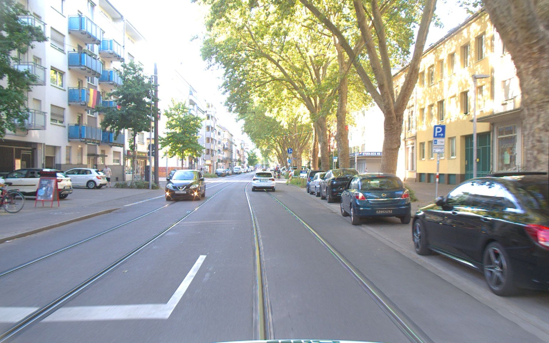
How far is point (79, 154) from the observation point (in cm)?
3931

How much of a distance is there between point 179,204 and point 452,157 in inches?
1079

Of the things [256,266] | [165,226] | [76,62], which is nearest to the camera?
[256,266]

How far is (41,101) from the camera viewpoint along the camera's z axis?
105 ft

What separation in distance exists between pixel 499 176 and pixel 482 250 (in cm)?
116

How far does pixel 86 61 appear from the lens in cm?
3714

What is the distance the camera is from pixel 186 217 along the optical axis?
15.7 metres

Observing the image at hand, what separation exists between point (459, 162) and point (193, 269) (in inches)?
1393

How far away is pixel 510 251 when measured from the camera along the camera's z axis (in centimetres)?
554

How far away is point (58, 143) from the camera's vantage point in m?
35.1

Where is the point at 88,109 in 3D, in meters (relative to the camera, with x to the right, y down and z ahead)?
(-16.08, -4.79, 38.95)

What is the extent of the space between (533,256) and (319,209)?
13.3 metres

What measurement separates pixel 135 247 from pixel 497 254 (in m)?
6.72

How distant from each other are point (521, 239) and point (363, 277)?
230 cm

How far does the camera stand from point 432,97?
44822mm

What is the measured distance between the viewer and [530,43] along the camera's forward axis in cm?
863

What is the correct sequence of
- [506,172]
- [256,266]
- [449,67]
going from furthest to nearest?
[449,67] > [256,266] > [506,172]

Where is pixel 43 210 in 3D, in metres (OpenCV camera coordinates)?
(-8.87, 1.50, 17.36)

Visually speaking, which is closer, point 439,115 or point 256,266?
point 256,266

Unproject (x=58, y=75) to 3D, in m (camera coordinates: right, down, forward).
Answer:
(-16.94, -6.80, 35.45)

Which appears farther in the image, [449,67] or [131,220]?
[449,67]

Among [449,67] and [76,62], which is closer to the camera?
[76,62]

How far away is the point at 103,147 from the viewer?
4447 centimetres
